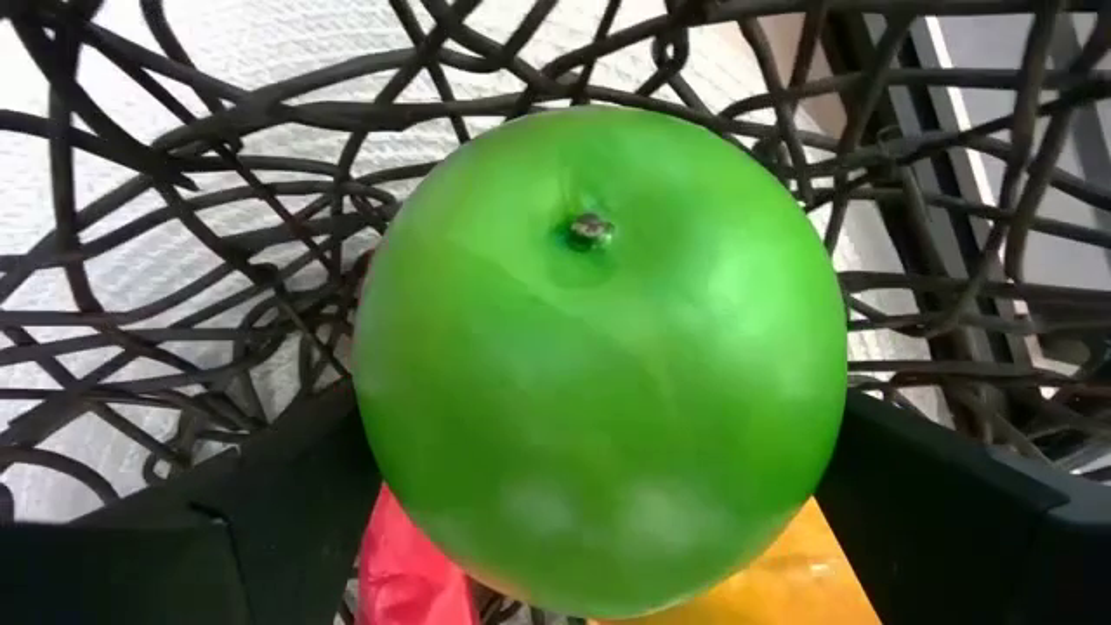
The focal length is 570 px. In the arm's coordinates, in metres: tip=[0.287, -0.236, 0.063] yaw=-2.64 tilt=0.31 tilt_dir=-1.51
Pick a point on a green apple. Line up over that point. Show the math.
Green apple: at (598, 348)
Spot straight below the gripper: (608, 410)
Gap right in the picture ≈ -0.010 m
Gap up in the picture ≈ 0.018 m
Picture right, in the arm's axes = (cos(yaw), sin(yaw)) = (cos(-2.64), sin(-2.64)) = (-0.877, -0.481)
Picture up, in the arm's axes = (-sin(yaw), cos(yaw)) = (0.481, -0.877)
Move = gap right · picture right + gap up · picture up = -0.010 · (-0.877, -0.481) + 0.018 · (0.481, -0.877) = (0.017, -0.011) m
Goal = tip + move = (0.287, -0.236) + (0.017, -0.011) = (0.304, -0.247) m
Distance to move = √(0.017² + (-0.011)²) = 0.02025 m
Lined up before the move (within 0.02 m)? 0.02025 ≥ 0.02, so no
